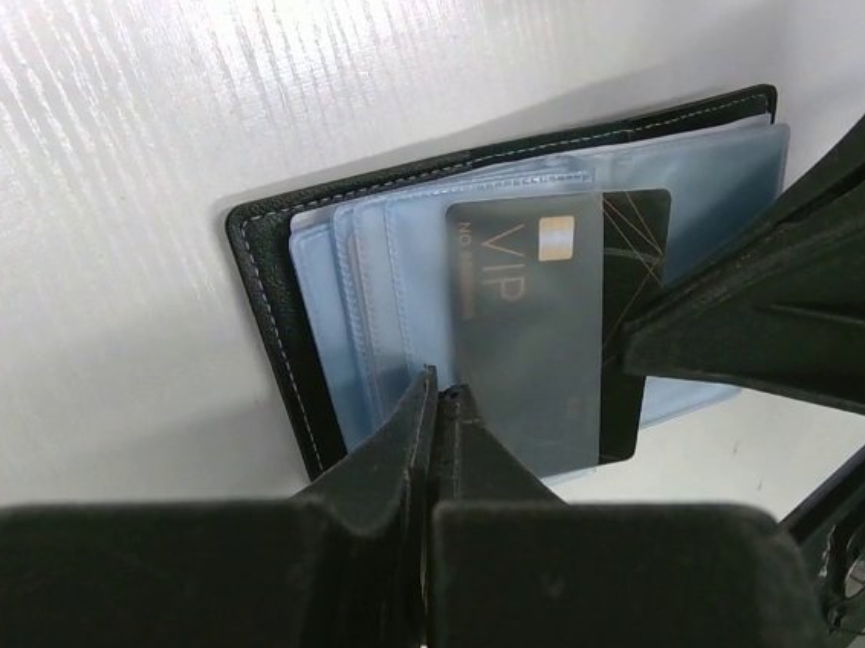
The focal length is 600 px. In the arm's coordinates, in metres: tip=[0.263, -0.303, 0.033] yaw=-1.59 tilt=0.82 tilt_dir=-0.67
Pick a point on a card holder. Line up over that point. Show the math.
Card holder: pixel (255, 223)
Where the gripper would land: (418, 377)
Error right in the image ≈ -0.040 m
Error up in the image ≈ 0.044 m
Image right, in the arm's axes = (cos(yaw), sin(yaw)) = (cos(-1.59), sin(-1.59)) = (-0.019, -1.000)
Image up, in the arm's axes = (-sin(yaw), cos(yaw)) = (1.000, -0.019)
Move = error right · image right + error up · image up = -0.040 · (-0.019, -1.000) + 0.044 · (1.000, -0.019) = (0.045, 0.039) m
Target = tip + move = (0.263, -0.303) + (0.045, 0.039) = (0.308, -0.264) m
Length of the move = √(0.045² + 0.039²) = 0.060 m
Lined up before the move (within 0.02 m)? 0.060 ≥ 0.02, so no
